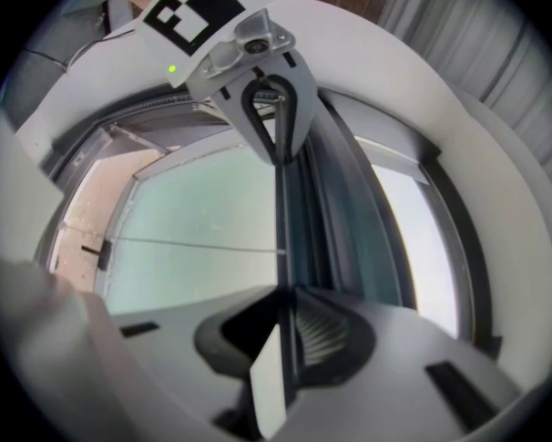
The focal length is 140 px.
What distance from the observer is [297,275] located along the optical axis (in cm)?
11.1

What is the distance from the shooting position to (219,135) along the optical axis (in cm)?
38.0

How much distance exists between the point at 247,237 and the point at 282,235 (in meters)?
0.145

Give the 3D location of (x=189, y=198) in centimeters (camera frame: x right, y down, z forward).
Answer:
(-24.8, -6.4, 35.5)

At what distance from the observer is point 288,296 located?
0.105 m

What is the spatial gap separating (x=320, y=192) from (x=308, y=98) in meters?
0.094

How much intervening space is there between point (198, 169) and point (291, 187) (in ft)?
1.325

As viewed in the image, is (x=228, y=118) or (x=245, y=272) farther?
(x=245, y=272)

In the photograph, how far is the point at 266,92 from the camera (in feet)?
0.918

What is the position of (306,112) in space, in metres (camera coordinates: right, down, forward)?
(0.028, -0.106, 0.111)

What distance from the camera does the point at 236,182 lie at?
33.1cm

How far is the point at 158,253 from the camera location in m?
0.297

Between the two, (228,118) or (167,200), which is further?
(167,200)

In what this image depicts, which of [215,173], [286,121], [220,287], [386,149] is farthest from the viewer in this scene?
[386,149]

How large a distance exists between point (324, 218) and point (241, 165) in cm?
31.1

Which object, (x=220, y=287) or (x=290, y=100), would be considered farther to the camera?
(x=220, y=287)

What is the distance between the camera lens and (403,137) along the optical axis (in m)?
0.371

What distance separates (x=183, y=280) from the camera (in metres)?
0.250

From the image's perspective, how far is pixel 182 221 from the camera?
0.323 m

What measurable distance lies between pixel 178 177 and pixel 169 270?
32.5 centimetres

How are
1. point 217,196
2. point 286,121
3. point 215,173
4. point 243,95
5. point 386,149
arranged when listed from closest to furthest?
point 243,95 → point 286,121 → point 217,196 → point 215,173 → point 386,149

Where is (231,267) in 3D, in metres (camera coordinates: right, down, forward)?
(-0.081, 0.084, 0.238)

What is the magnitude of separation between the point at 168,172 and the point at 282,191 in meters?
0.576
